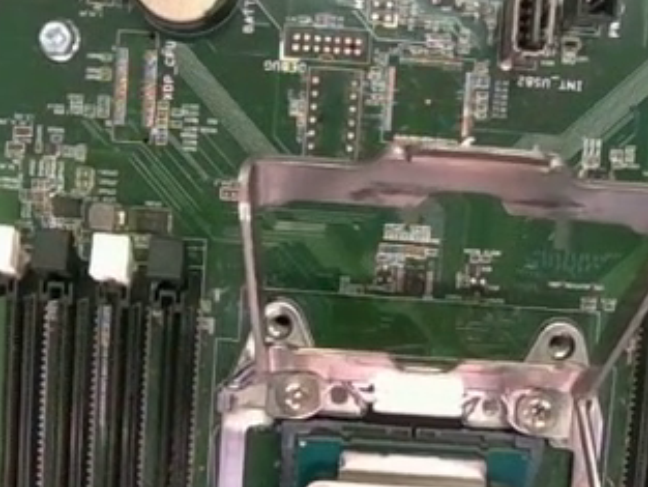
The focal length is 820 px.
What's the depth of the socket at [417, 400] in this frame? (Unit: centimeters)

16.0 cm.

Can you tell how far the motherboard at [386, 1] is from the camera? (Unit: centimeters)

16.2 cm.

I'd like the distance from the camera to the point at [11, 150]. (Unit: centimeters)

16.6 cm.

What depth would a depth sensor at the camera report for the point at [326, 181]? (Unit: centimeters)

16.2 cm.

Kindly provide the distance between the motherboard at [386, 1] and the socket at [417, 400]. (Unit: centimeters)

7.9 cm.

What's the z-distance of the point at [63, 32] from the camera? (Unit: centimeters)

16.4 cm.

